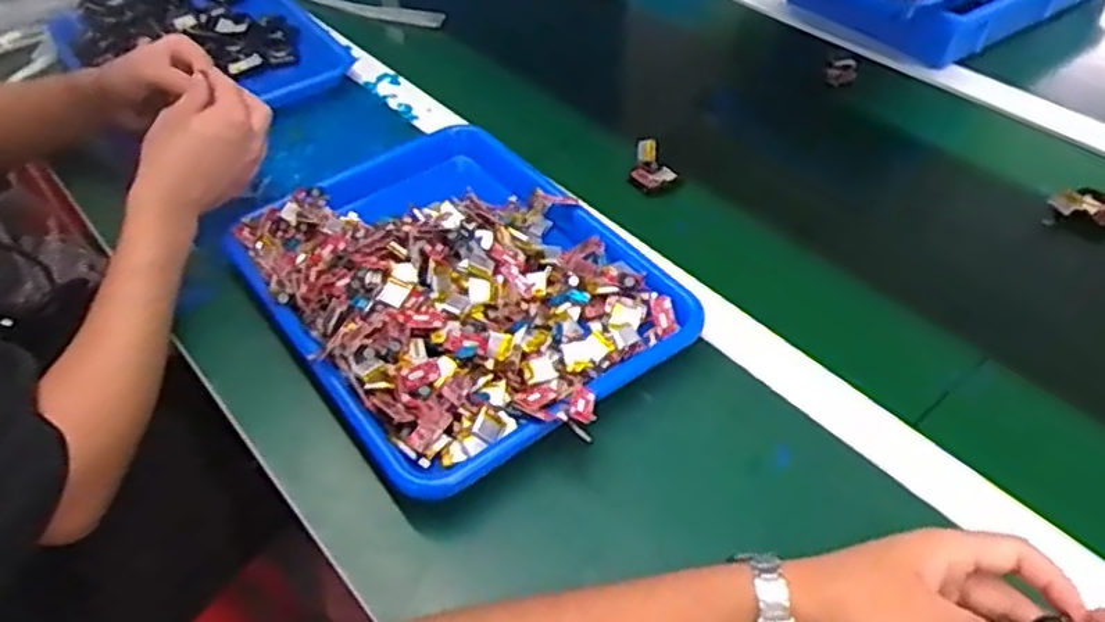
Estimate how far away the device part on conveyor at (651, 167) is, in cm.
75.4
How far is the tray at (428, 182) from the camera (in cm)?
64.0
